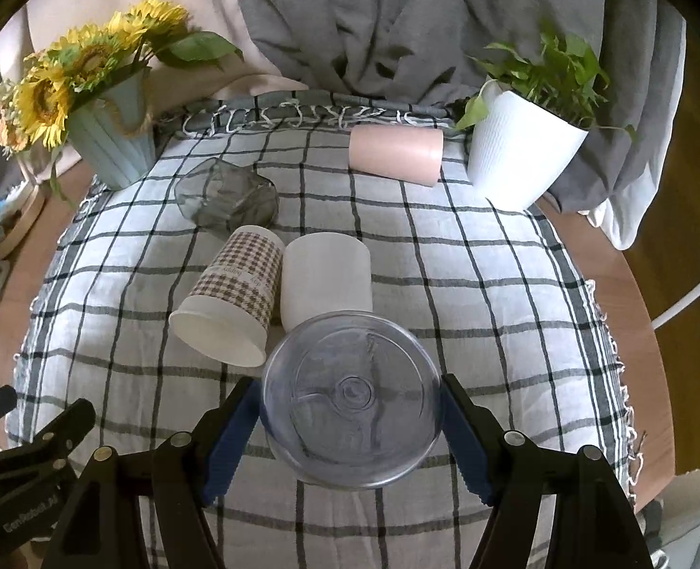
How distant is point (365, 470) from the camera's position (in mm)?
87

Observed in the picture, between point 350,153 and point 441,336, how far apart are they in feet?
0.73

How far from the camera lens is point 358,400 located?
0.10 meters

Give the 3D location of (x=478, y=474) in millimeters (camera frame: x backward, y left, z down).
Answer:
(-63, -36, 51)

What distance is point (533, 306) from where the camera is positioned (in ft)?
0.85

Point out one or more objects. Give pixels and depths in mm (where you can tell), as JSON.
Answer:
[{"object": "clear cup", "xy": [350, 416]}, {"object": "checked cloth", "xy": [485, 280], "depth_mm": 272}, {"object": "houndstooth cup", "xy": [231, 295], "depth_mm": 172}]

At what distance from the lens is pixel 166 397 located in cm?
18.7

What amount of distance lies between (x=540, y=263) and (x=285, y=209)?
29.7 cm

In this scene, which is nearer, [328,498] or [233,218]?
[328,498]

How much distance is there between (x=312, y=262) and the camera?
0.20 meters

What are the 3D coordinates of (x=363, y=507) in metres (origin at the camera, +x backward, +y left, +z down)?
(-0.159, -0.010, 0.152)

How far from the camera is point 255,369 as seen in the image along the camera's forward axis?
0.683 ft

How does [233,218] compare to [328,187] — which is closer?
[233,218]

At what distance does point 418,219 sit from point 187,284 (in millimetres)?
244

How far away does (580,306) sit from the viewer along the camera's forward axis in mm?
265

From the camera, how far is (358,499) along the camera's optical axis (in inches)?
6.38

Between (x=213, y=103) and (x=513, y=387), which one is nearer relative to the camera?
(x=513, y=387)

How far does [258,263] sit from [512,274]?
25.0 cm
